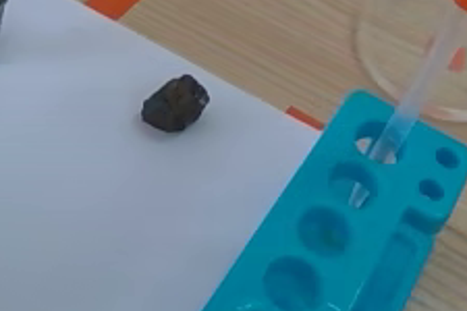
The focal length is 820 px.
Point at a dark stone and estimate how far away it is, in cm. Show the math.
Pixel: (177, 104)
Edges: (153, 125), (201, 85)
Size in the image = √((201 − 153)² + (125 − 85)²) = 62 px
Real size ≈ 2.7 cm
Distance from the camera = focal length × real size ÷ size in the image = 820 × 2.7 ÷ 62 = 35.7 cm
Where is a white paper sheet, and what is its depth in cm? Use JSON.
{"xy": [21, 249], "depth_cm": 30.8}
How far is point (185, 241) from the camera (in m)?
0.322
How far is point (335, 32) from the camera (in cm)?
42.1
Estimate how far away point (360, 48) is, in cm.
41.4
